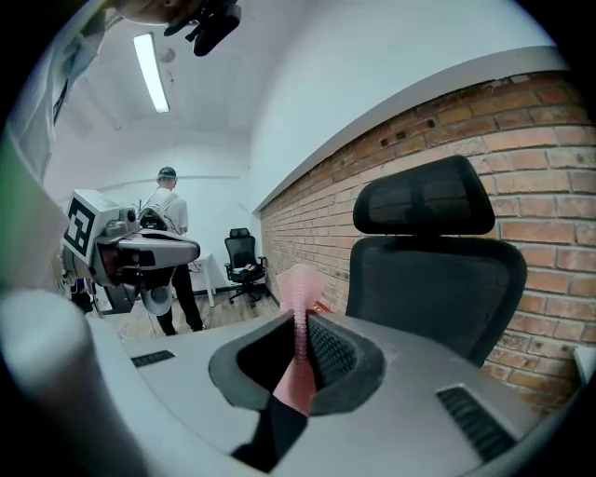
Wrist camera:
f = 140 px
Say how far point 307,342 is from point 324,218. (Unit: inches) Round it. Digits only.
32

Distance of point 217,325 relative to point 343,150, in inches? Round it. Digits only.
83

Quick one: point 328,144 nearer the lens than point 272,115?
Yes

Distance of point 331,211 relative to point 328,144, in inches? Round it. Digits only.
14

